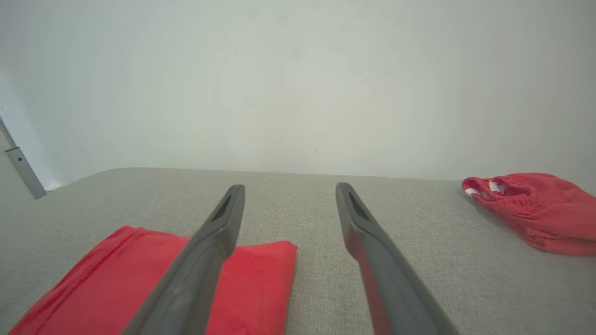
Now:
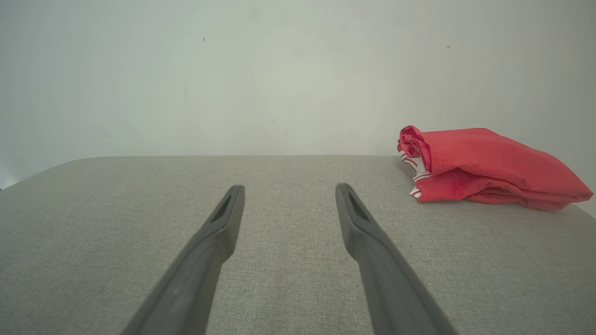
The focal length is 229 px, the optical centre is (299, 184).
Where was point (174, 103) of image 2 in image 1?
[206, 117]
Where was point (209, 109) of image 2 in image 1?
[241, 123]
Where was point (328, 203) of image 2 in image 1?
hidden
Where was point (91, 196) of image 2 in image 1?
[120, 215]
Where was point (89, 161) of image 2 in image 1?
[123, 174]
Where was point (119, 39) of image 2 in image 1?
[157, 54]
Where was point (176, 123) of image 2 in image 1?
[208, 136]
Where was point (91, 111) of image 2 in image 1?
[128, 122]
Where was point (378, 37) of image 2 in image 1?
[425, 50]
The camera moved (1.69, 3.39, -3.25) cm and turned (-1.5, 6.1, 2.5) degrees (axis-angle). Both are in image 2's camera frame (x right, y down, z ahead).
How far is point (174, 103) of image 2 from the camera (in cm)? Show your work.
Match in image 1: (206, 117)
Lens distortion: small
Without the rotation = (206, 117) rotated by (1.5, -6.1, -2.5) degrees = (172, 112)
Disparity in y = 112 − 103 = 9 px, too small to triangulate
Estimated depth ≈ 63.7 cm
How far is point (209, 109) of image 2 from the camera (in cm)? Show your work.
Match in image 1: (241, 123)
Lens distortion: small
Without the rotation = (241, 123) rotated by (1.5, -6.1, -2.5) degrees = (211, 118)
Disparity in y = 118 − 109 = 9 px, too small to triangulate
Estimated depth ≈ 63.2 cm
